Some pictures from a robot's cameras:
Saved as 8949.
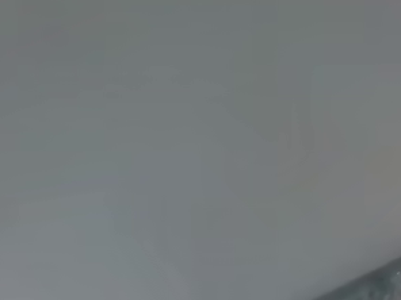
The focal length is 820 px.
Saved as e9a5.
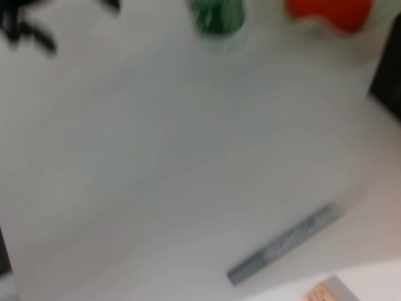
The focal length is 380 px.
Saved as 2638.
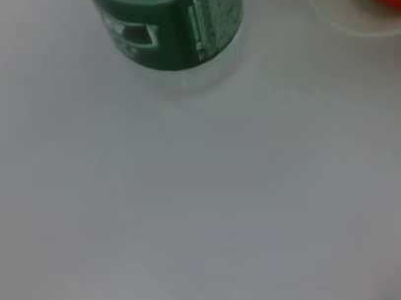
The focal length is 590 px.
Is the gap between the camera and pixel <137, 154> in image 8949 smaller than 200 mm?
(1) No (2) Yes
1

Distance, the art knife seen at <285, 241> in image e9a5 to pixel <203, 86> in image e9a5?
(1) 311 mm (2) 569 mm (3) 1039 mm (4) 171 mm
4

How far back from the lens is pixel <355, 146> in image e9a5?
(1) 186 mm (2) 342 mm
2

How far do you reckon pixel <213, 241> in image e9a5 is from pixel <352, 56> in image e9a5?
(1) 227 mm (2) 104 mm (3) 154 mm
1

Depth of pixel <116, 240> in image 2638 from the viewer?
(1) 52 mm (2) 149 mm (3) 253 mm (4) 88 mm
3

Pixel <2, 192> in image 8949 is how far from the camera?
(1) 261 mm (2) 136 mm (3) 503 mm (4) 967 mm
1

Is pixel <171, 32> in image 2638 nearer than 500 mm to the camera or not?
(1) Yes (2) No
1

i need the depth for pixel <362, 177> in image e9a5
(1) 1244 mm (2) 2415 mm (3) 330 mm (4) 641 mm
3

